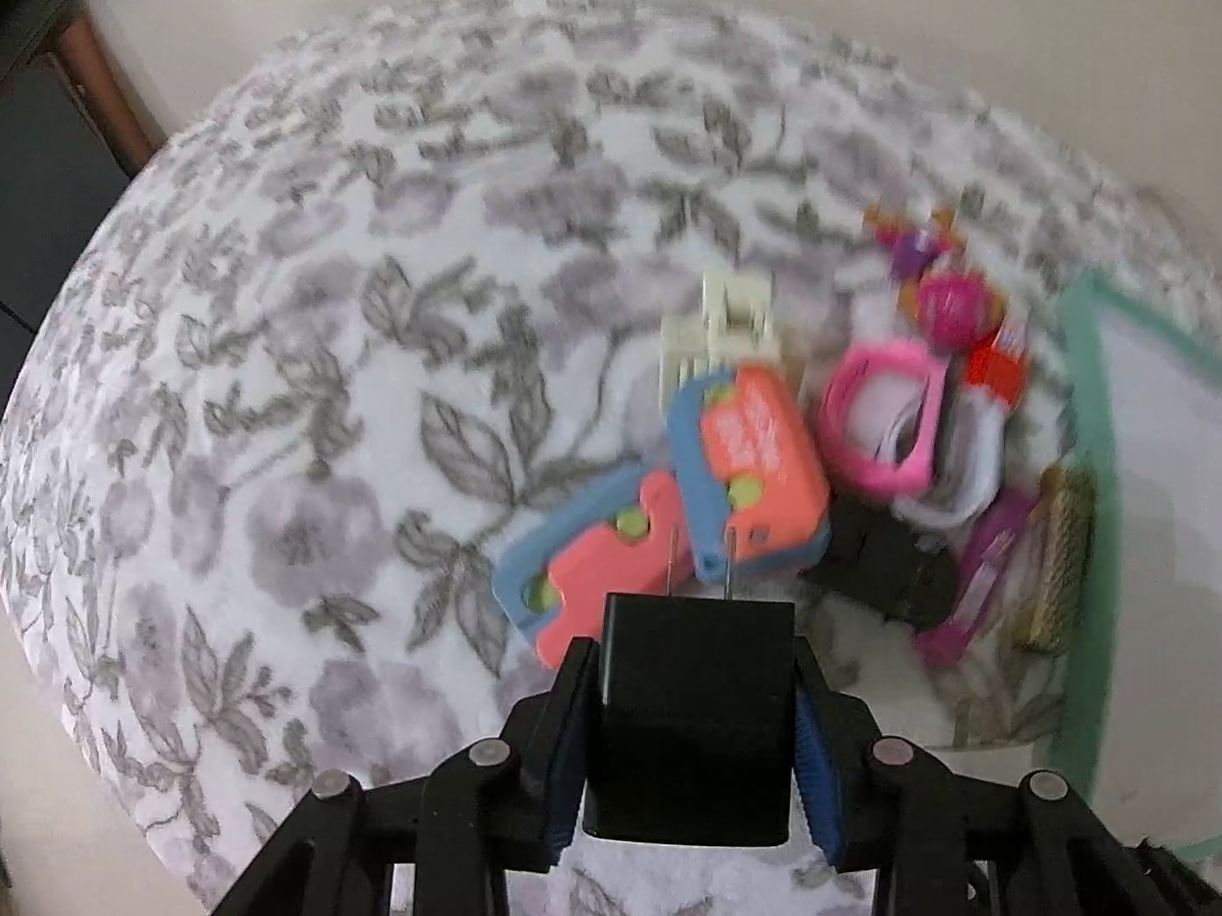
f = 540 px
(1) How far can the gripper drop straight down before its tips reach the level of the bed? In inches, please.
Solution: 2.1in
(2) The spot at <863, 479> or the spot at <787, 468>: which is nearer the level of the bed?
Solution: the spot at <863, 479>
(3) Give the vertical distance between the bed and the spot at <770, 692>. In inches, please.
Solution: 3.6in
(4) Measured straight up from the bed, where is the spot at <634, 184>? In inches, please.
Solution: 0.0in
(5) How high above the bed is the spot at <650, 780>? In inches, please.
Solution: 3.5in
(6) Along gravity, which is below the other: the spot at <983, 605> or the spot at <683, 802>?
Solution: the spot at <983, 605>
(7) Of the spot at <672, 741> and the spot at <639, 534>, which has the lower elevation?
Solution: the spot at <639, 534>
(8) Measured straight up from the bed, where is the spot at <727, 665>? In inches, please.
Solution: 3.5in
